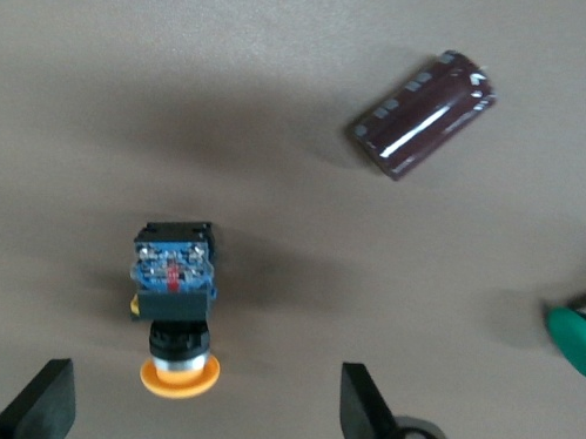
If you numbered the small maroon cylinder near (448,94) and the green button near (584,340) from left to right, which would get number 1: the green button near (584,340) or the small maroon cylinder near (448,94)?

The small maroon cylinder

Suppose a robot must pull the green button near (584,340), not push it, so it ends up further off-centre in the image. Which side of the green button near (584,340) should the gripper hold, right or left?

Right

